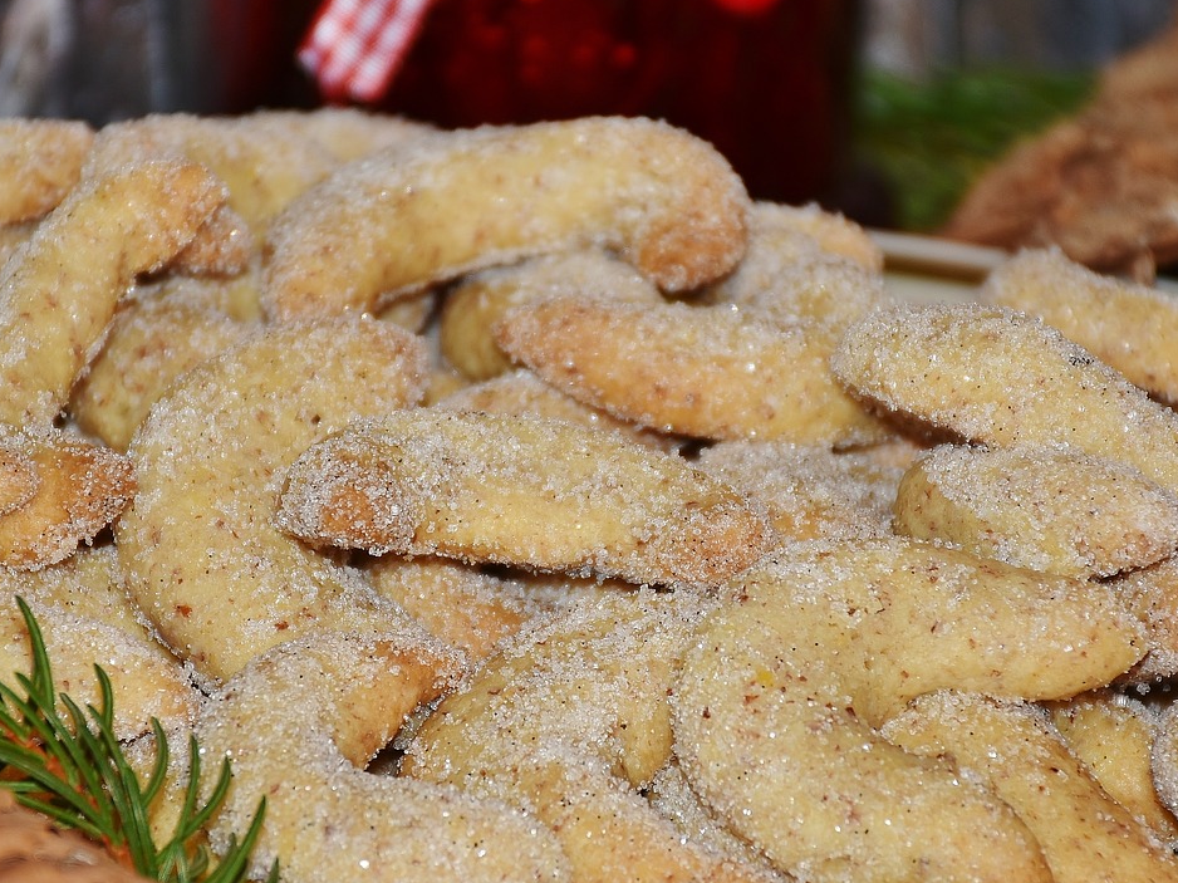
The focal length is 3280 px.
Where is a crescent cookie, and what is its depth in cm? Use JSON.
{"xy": [509, 214], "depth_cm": 39.8}
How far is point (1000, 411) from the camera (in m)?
0.373
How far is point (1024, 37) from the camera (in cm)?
69.4
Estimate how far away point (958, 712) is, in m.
0.357
